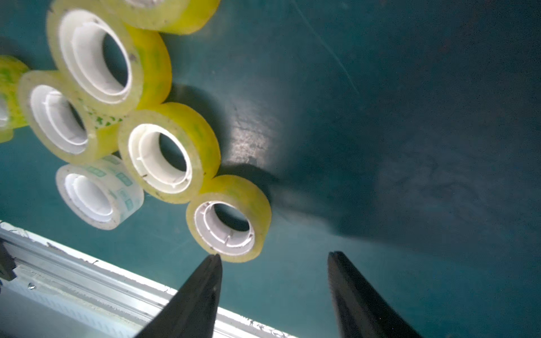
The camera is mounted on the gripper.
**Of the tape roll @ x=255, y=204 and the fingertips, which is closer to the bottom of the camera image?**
the fingertips

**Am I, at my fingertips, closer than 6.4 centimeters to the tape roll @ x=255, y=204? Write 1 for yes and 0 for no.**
1

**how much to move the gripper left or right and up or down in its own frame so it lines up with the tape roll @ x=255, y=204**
left by 0.8 centimeters, up by 2.5 centimeters

